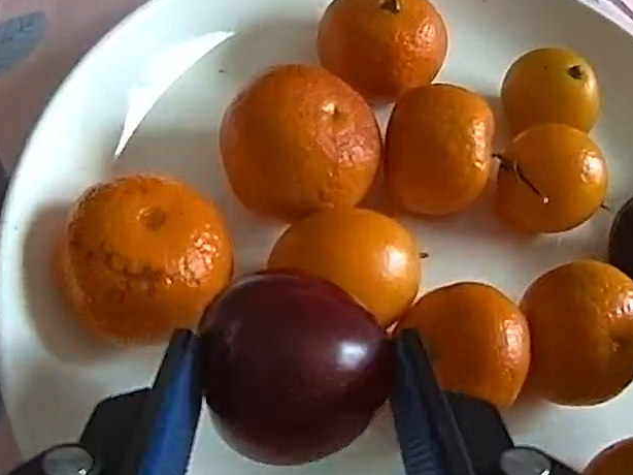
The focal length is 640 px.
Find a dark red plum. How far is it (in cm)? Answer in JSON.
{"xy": [294, 370], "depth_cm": 10.7}
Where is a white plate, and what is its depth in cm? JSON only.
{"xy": [108, 106], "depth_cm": 18.4}
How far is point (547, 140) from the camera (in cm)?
18.4
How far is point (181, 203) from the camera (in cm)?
15.6
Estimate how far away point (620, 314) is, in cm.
14.8
